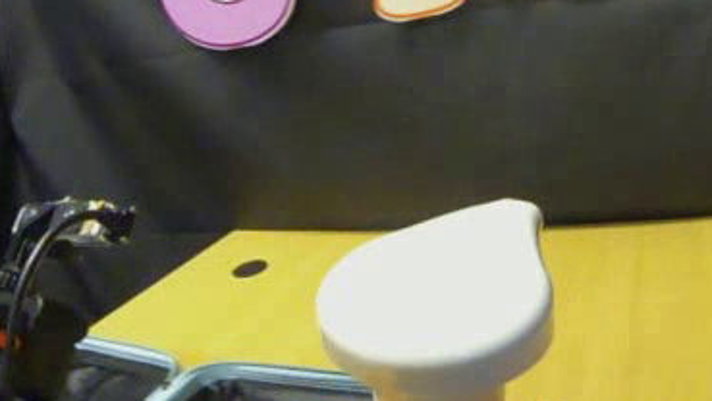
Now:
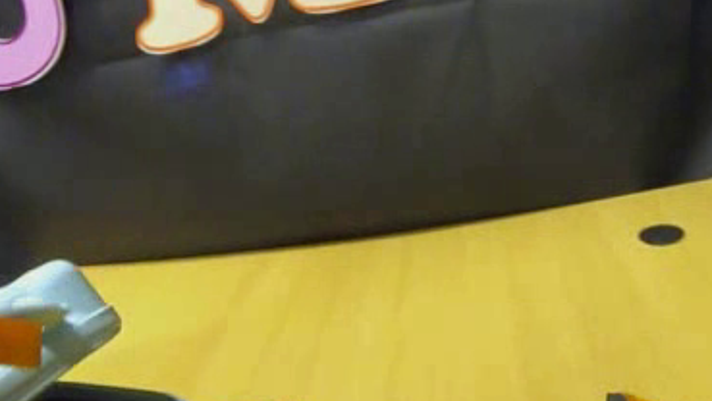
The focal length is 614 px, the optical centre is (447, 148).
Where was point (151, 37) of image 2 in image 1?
[389, 3]
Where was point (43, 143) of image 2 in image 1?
[265, 106]
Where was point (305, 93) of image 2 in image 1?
[550, 70]
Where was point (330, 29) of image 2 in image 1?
[580, 6]
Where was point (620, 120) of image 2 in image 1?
out of view
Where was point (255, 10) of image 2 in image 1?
out of view
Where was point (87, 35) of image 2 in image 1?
out of view
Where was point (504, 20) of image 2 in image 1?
out of view
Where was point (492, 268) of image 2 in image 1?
out of view
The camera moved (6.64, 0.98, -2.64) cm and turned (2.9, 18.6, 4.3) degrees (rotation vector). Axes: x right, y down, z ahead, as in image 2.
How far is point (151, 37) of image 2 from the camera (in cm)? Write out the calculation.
Match in image 1: (389, 3)
Lens distortion: too large to triangulate
Estimated depth: about 75.9 cm
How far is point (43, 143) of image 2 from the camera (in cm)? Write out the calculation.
Match in image 1: (265, 106)
Lens distortion: too large to triangulate
Estimated depth: about 79.4 cm
